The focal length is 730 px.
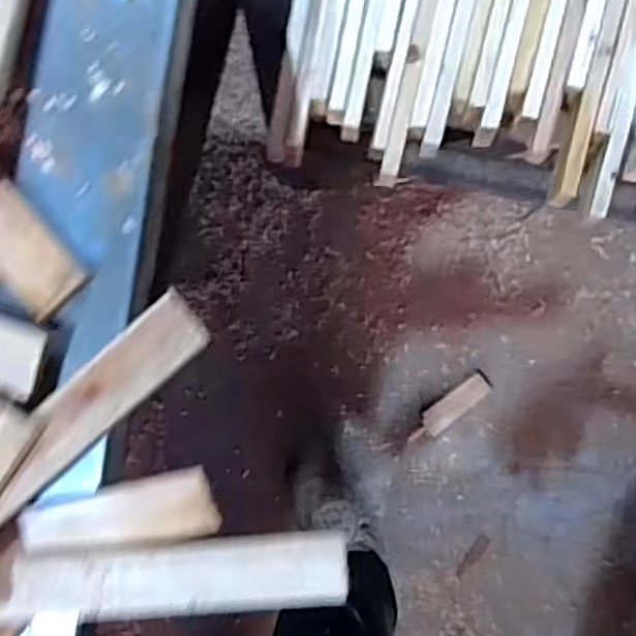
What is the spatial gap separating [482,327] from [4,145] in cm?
85.4

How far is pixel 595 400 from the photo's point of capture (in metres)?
1.19

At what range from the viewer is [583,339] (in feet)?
3.92

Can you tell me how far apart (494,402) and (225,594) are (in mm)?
820

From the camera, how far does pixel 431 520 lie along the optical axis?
117.6 cm

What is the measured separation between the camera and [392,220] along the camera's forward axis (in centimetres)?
119.3

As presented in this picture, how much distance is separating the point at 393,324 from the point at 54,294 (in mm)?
769

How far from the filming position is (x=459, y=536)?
1.17 meters

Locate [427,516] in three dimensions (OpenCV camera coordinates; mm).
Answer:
(179, 327, 1177)

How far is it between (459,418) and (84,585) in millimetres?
824

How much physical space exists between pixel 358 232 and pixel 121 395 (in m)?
0.77

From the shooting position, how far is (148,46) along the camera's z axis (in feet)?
1.62

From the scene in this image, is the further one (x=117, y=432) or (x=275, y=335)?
(x=275, y=335)

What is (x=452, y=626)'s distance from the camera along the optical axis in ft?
3.83

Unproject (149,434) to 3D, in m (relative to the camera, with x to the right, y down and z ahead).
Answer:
(-0.281, 0.196, 1.184)

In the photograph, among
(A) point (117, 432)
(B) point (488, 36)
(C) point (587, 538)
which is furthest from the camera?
(C) point (587, 538)

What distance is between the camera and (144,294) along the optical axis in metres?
0.49

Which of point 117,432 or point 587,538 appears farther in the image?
point 587,538

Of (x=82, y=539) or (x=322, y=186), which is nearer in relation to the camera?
(x=82, y=539)

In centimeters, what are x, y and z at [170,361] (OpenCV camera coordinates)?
(-9.4, 2.9, 46.0)

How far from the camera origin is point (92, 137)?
0.49 meters

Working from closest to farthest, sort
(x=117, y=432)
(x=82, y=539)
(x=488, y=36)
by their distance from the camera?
(x=82, y=539) → (x=117, y=432) → (x=488, y=36)

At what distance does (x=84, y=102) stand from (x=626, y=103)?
454 millimetres
